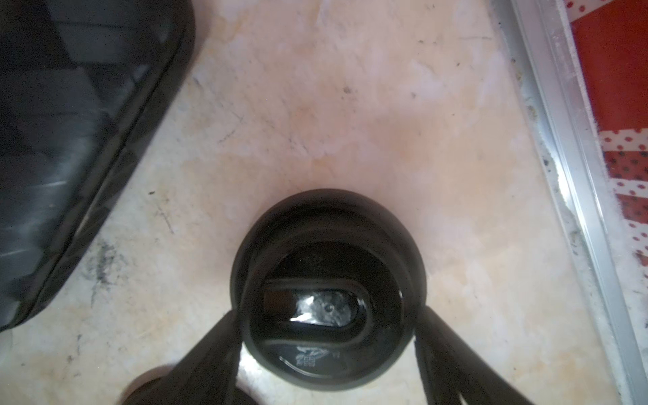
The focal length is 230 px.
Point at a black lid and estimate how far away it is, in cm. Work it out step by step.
Location: (328, 217)
Opposite edges: (236, 256), (414, 320)
Span in pixels = √((414 − 236)² + (320 − 256)²) = 189 px
Real span ≈ 8.0 cm
Distance from the camera = focal length × real span ÷ span in pixels = 230 × 8.0 ÷ 189 = 9.7 cm
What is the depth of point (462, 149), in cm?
9.9
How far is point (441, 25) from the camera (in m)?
0.090
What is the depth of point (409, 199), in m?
0.103
